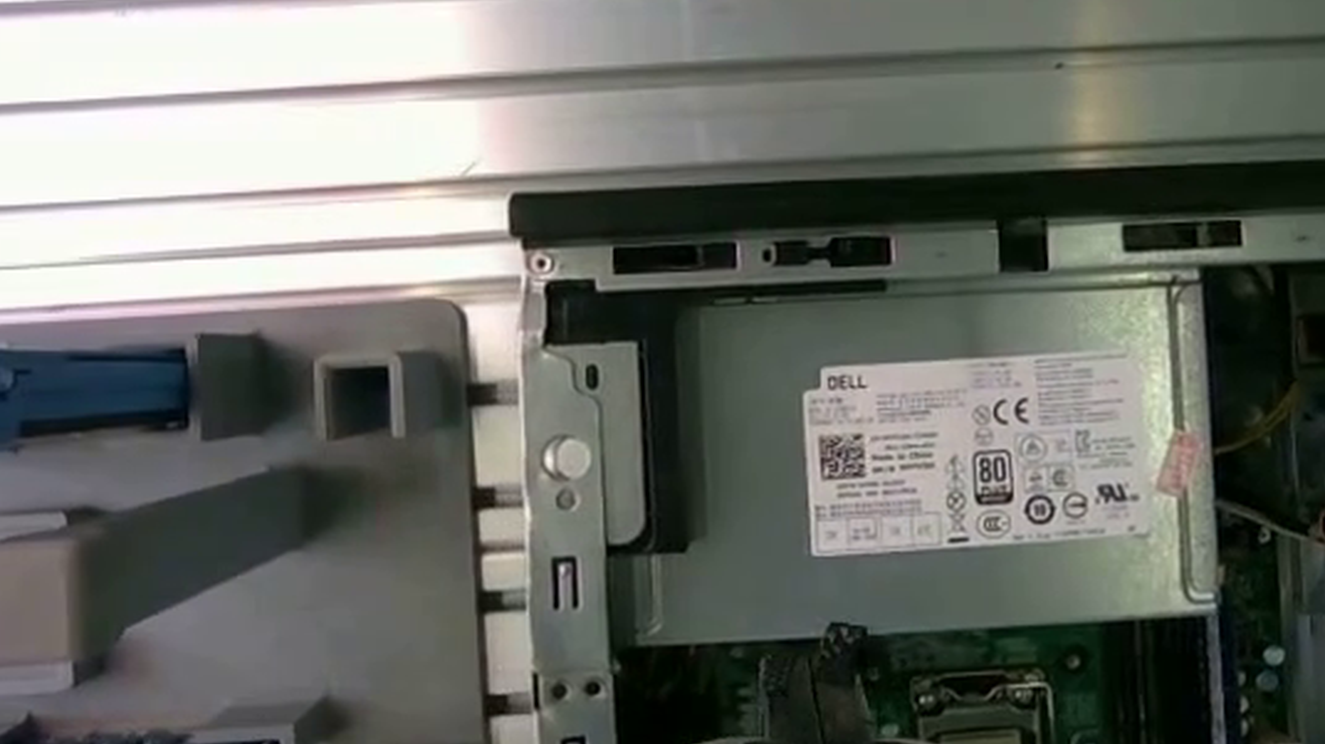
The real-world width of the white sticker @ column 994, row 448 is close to 4.2 centimeters.
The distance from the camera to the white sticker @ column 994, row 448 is 22.1 centimeters.
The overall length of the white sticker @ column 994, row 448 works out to 7.6 centimeters.
